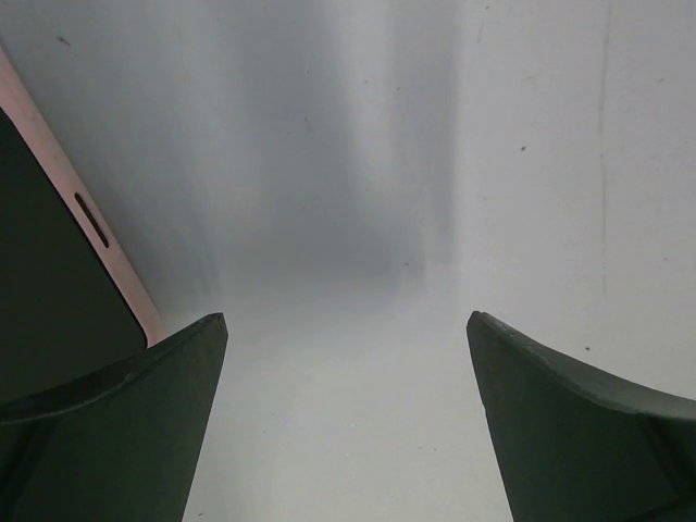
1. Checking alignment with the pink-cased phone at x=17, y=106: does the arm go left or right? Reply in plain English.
Relative to my fingers, the pink-cased phone at x=17, y=106 is on my left.
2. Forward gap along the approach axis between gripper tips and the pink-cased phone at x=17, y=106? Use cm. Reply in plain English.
Looking down the gripper's axis, the fingertips are behind the pink-cased phone at x=17, y=106 by 3.2 centimeters.
